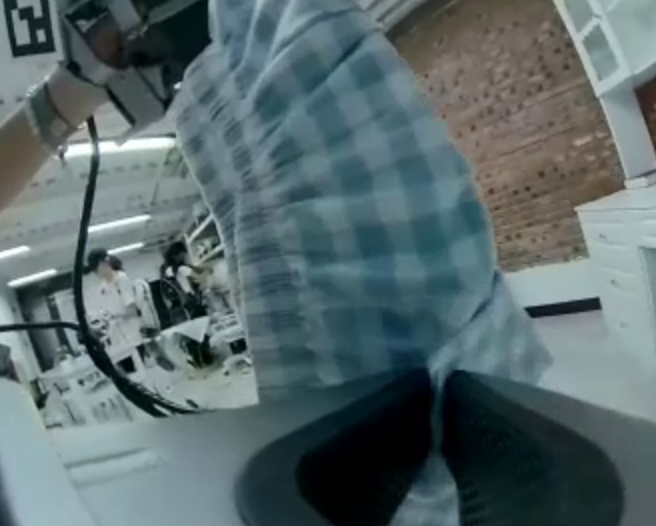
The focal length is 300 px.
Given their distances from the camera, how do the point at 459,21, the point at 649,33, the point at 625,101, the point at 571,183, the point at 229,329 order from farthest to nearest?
the point at 229,329 > the point at 459,21 > the point at 571,183 > the point at 625,101 > the point at 649,33

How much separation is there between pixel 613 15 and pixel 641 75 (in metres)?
0.299

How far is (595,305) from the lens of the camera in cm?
139.9

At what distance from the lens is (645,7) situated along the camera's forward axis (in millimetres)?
505

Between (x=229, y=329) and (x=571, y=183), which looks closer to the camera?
(x=571, y=183)

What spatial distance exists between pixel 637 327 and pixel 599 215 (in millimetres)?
522

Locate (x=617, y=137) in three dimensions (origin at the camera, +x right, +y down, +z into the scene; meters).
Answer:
(1.330, -0.576, 0.914)

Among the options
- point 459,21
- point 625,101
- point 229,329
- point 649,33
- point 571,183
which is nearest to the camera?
point 649,33

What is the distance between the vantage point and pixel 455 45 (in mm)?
1576

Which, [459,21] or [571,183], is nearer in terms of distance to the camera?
[571,183]

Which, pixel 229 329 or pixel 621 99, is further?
pixel 229 329

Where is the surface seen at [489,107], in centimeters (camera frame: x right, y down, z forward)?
(96.8, -98.8, 156.0)

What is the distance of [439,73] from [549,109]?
821mm

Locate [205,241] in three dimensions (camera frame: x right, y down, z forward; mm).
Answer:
(-1838, -288, 4709)

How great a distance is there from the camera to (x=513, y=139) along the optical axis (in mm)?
1515

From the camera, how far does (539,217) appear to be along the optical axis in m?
1.556

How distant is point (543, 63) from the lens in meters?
1.203

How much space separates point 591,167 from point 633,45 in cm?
75.2

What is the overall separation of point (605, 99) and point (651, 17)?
0.459m

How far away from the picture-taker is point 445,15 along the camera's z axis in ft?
5.075

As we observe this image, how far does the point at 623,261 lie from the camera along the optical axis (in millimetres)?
817

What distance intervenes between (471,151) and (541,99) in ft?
1.901

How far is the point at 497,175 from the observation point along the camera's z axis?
1.682 metres
